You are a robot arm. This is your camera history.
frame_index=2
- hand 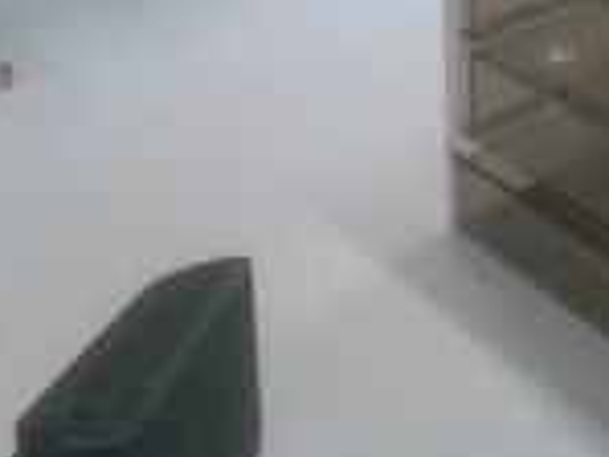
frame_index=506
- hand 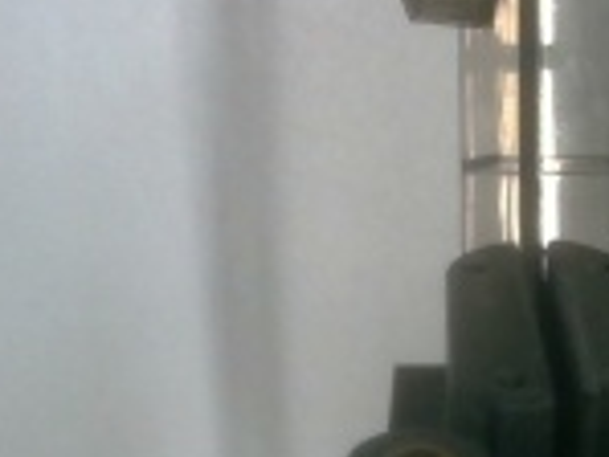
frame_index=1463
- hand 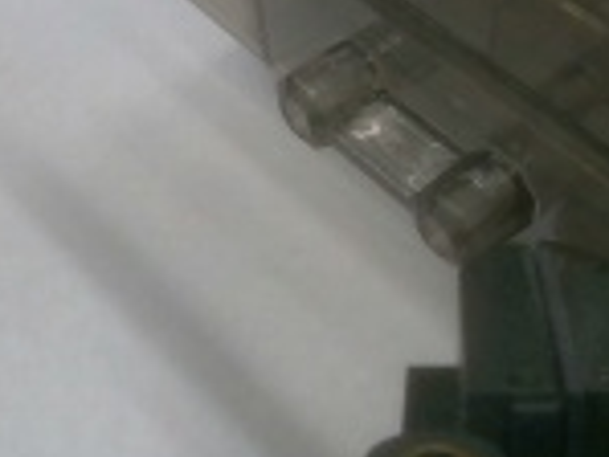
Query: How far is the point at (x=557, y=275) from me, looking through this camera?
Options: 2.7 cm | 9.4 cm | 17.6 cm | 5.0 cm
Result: 9.4 cm
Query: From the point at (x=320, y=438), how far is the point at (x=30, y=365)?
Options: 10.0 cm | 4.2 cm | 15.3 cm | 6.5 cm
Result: 6.5 cm
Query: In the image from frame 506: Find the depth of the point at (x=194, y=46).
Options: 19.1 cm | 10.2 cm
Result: 19.1 cm
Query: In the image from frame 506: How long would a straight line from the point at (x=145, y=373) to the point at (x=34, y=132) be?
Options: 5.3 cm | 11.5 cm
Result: 5.3 cm
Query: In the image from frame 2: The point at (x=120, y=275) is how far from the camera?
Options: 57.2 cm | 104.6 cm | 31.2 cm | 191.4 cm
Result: 31.2 cm
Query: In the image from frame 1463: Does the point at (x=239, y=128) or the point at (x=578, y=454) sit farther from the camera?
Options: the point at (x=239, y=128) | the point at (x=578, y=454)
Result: the point at (x=239, y=128)
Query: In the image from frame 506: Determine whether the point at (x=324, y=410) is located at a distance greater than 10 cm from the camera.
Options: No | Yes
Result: Yes
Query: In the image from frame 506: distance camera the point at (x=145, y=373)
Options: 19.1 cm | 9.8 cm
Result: 19.1 cm
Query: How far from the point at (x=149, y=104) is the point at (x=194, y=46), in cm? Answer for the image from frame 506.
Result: 1.5 cm
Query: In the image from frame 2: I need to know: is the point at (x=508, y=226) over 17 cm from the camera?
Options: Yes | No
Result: Yes
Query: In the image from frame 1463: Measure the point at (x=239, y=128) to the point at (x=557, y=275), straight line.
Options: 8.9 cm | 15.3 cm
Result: 15.3 cm
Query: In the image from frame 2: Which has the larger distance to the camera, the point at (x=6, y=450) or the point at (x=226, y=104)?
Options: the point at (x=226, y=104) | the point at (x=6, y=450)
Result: the point at (x=226, y=104)
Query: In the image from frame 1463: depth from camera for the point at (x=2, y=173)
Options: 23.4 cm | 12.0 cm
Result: 23.4 cm
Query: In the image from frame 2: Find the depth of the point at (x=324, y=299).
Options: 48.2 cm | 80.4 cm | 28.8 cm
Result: 28.8 cm
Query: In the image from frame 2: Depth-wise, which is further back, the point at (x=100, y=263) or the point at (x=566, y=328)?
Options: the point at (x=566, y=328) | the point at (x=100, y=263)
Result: the point at (x=100, y=263)
